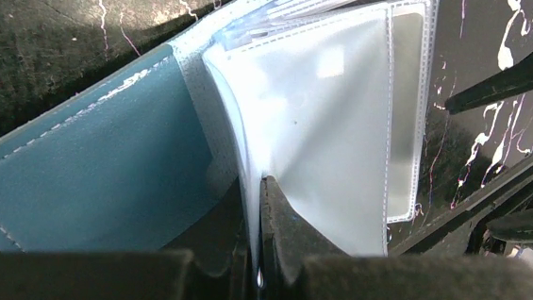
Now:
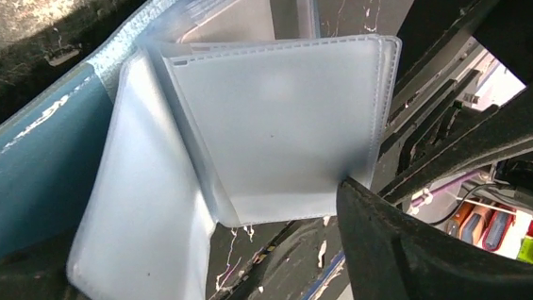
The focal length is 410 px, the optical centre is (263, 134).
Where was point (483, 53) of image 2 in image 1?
out of view
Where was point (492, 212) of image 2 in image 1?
out of view
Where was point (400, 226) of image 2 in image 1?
on the gripper
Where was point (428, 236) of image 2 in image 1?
on the gripper
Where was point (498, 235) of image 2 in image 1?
out of view
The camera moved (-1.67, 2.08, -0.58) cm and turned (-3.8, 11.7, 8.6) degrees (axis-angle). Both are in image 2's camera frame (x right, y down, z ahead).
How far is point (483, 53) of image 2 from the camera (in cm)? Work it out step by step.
Same point in image 1: out of view, so can't triangulate
Depth by eye ≈ 49.5 cm
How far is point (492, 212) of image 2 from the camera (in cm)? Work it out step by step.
Same point in image 1: out of view, so can't triangulate
Depth by eye ≈ 73.4 cm
